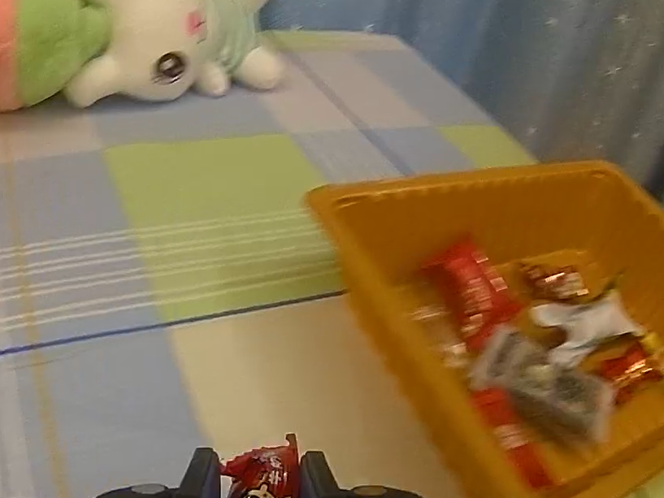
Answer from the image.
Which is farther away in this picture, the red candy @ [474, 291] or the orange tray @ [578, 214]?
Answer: orange tray
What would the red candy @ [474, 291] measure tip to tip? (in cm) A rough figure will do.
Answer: 6
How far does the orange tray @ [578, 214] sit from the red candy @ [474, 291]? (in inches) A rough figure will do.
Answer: 6
